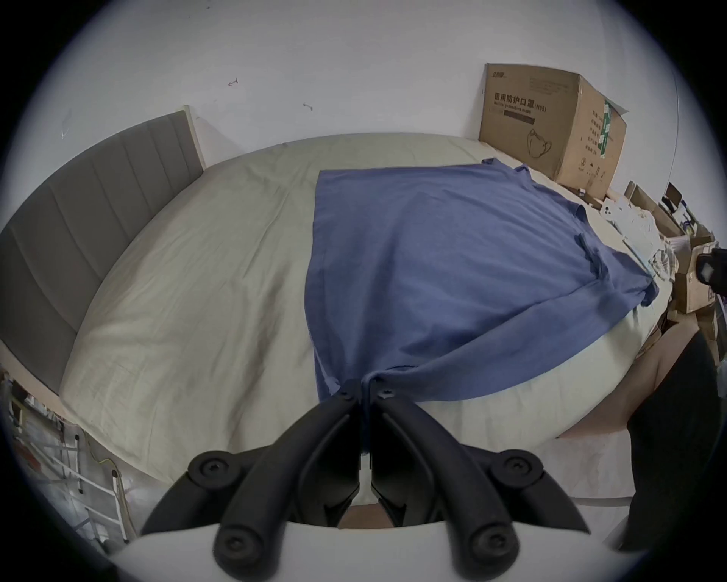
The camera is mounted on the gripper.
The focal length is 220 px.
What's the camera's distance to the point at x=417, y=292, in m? about 0.206 m
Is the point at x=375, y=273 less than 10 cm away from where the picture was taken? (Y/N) N
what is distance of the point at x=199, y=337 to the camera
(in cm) about 18.0 cm
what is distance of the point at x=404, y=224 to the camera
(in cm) about 27.9 cm
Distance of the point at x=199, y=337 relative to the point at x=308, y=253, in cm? about 15.9 cm
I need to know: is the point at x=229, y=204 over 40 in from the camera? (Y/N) N
